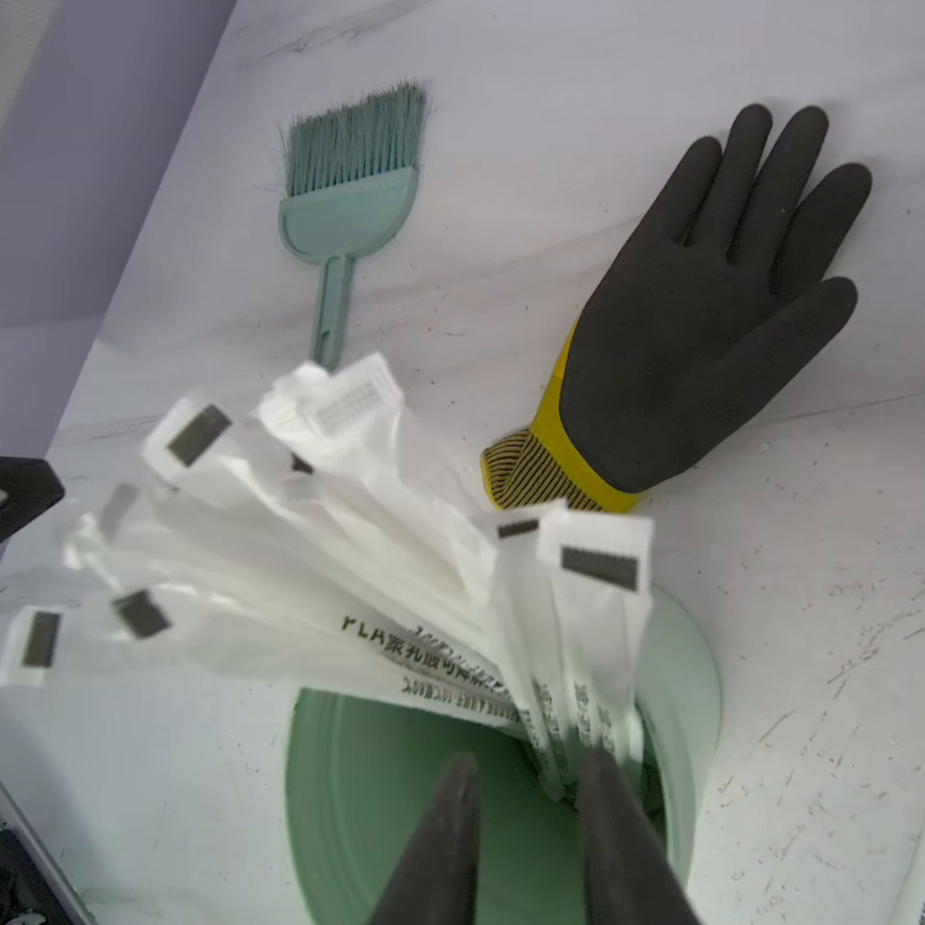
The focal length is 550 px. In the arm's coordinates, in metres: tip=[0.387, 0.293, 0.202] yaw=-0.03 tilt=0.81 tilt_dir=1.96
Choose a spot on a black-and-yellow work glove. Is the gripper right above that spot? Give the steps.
Black-and-yellow work glove: at (708, 316)
Where the gripper would land: (677, 687)
Error right in the picture ≈ 0.028 m
Error up in the picture ≈ 0.161 m
Picture right, in the arm's axes = (cos(yaw), sin(yaw)) = (cos(-0.03), sin(-0.03)) = (1.000, -0.030)
Picture up, in the arm's axes = (-sin(yaw), cos(yaw)) = (0.030, 1.000)
Move = error right · picture right + error up · picture up = 0.028 · (1.000, -0.030) + 0.161 · (0.030, 1.000) = (0.033, 0.160) m
Target = tip + move = (0.387, 0.293) + (0.033, 0.160) = (0.420, 0.453) m
Distance to move = √(0.033² + 0.160²) = 0.163 m
Lined up (within 0.02 m)? 0.163 ≥ 0.02, so no
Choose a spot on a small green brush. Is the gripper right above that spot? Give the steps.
Small green brush: at (352, 150)
Where the gripper would land: (677, 687)
Error right in the picture ≈ -0.205 m
Error up in the picture ≈ 0.336 m
Picture right, in the arm's axes = (cos(yaw), sin(yaw)) = (cos(-0.03), sin(-0.03)) = (1.000, -0.030)
Picture up, in the arm's axes = (-sin(yaw), cos(yaw)) = (0.030, 1.000)
Move = error right · picture right + error up · picture up = -0.205 · (1.000, -0.030) + 0.336 · (0.030, 1.000) = (-0.195, 0.342) m
Target = tip + move = (0.387, 0.293) + (-0.195, 0.342) = (0.192, 0.635) m
Distance to move = √((-0.195)² + 0.342²) = 0.394 m
Lined up (within 0.02 m)? 0.394 ≥ 0.02, so no
